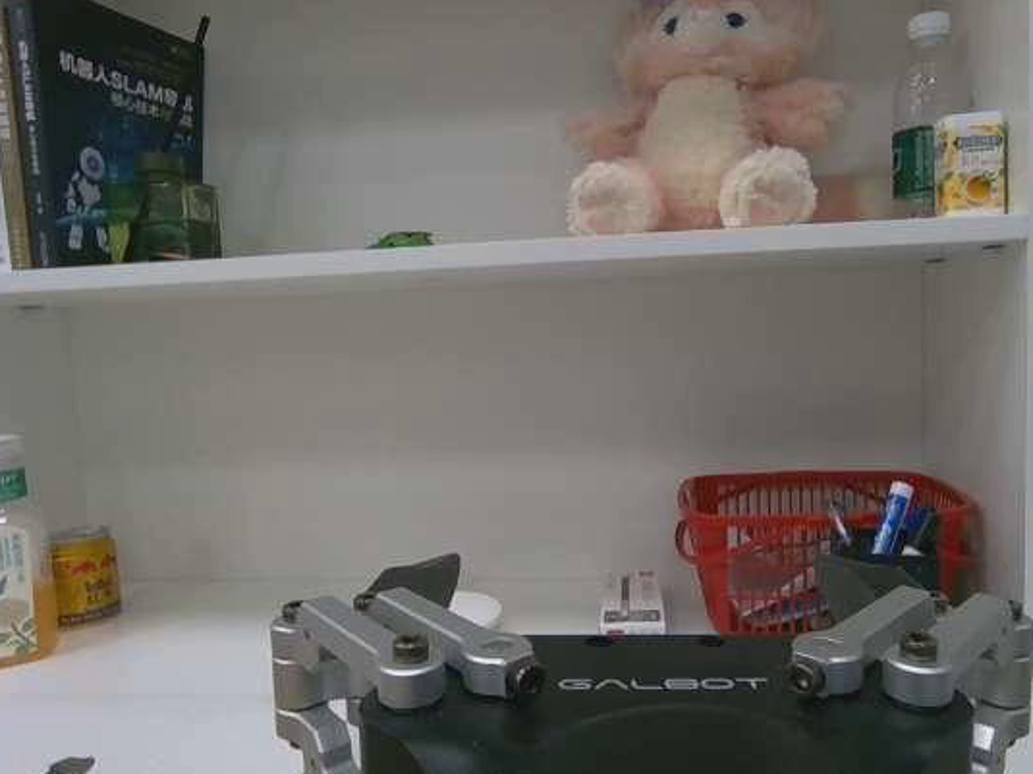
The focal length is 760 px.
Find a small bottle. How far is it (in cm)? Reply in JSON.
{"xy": [14, 558], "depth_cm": 66.8}
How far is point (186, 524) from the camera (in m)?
0.892
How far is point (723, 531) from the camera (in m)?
0.642
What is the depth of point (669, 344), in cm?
80.9
